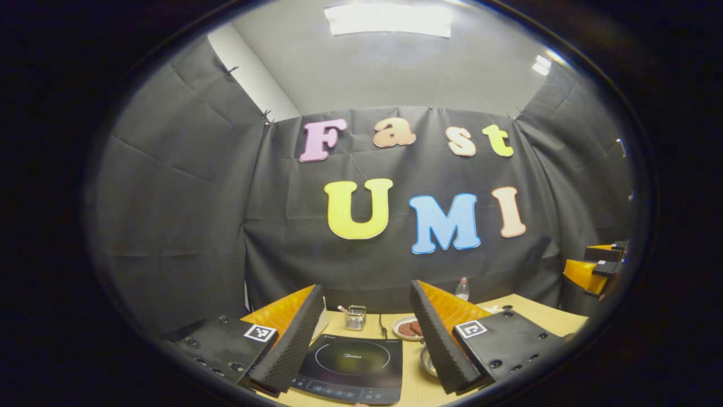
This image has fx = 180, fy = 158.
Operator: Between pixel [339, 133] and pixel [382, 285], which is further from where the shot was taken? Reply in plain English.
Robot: Looks like pixel [339, 133].
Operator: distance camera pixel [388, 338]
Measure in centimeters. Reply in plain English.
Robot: I'd say 48.2cm.
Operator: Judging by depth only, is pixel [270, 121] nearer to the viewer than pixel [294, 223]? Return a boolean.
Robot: false
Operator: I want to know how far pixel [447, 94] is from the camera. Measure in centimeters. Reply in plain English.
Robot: 192.4cm or so.
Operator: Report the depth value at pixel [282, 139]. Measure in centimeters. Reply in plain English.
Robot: Its depth is about 116.4cm.
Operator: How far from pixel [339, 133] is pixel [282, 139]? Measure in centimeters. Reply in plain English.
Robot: They're about 44.4cm apart.
